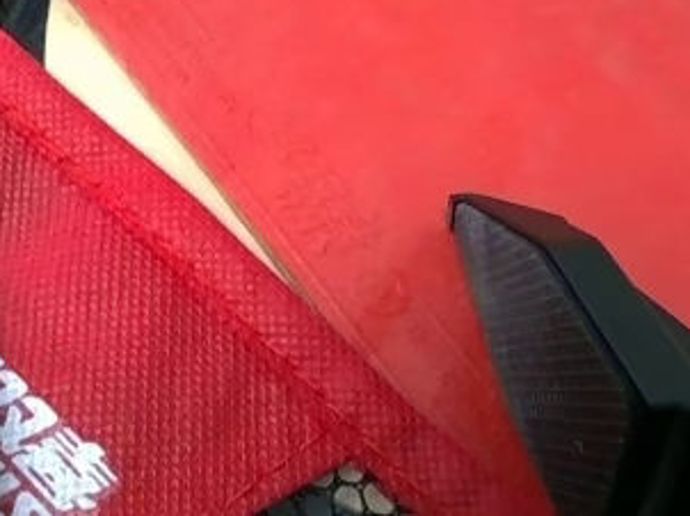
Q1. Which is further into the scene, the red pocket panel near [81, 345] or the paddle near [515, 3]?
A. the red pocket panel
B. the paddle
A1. B. the paddle

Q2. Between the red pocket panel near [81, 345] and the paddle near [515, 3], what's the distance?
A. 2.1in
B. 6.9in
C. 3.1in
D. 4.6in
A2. C. 3.1in

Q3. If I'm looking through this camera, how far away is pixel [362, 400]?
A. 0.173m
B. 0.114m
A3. B. 0.114m

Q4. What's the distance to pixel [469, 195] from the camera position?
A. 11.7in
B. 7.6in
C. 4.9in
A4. C. 4.9in

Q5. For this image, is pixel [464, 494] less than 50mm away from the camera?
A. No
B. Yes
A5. A. No

